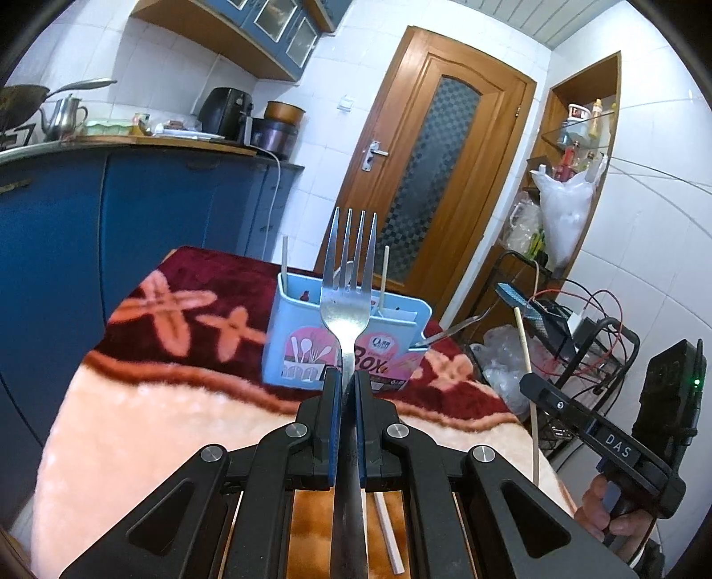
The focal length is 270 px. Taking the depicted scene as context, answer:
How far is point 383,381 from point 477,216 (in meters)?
1.413

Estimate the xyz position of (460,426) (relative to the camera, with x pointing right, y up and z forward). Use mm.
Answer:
(142, -156, 310)

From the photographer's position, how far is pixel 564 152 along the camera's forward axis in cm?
95.6

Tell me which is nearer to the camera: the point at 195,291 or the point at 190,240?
the point at 195,291

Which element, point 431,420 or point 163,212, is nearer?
point 431,420

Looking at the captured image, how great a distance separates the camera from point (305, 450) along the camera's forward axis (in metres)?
0.074

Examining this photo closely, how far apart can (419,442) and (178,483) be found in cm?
7.0

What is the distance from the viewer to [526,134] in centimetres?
114.2

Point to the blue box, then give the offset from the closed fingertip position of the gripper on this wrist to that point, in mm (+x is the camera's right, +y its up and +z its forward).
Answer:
(312, 352), offset (-38, -12, 138)

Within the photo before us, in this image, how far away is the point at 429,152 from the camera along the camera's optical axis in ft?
4.211

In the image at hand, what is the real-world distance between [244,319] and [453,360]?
35.0 cm

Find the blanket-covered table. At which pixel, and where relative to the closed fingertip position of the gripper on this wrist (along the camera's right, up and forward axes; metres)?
(134, 423), offset (-0.183, -0.066, 0.032)

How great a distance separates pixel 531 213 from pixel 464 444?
1253mm

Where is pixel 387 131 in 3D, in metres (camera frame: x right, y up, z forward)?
(0.199, 0.918, 1.241)

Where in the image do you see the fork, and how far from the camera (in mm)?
(348,307), 141 mm

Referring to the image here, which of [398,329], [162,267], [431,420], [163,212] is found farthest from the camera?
[163,212]

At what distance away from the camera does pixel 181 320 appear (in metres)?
0.298

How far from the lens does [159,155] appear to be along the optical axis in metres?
0.498

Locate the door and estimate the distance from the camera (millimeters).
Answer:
(438, 178), 1343 millimeters

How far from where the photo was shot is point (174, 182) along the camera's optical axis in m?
0.607

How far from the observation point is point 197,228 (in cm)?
83.3
